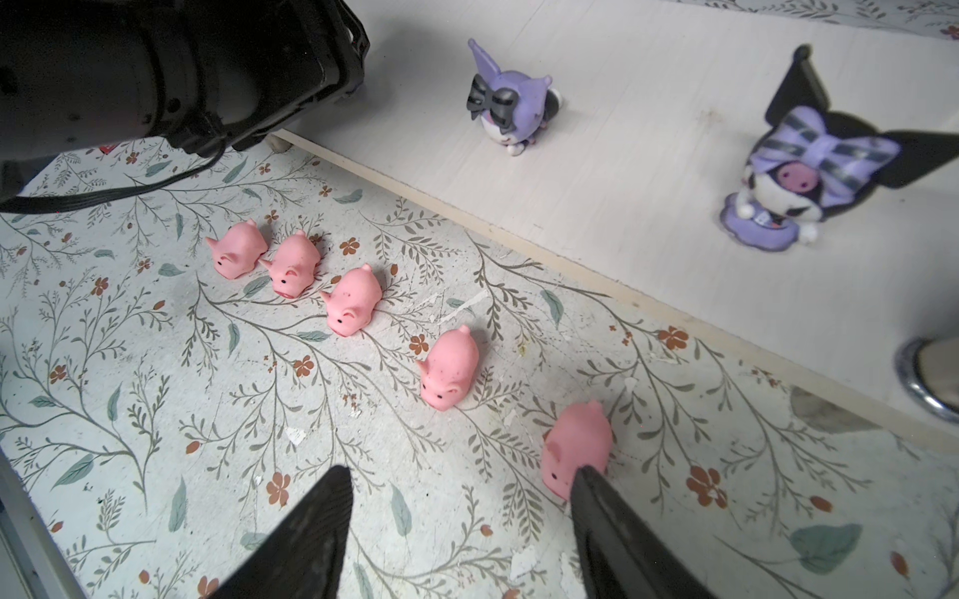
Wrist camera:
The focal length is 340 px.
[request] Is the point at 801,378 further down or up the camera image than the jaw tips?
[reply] Up.
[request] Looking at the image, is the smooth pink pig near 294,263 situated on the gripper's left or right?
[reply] Left.
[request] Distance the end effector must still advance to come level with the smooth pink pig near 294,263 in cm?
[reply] 17.8 cm.
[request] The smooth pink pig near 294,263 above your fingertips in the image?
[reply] Yes.
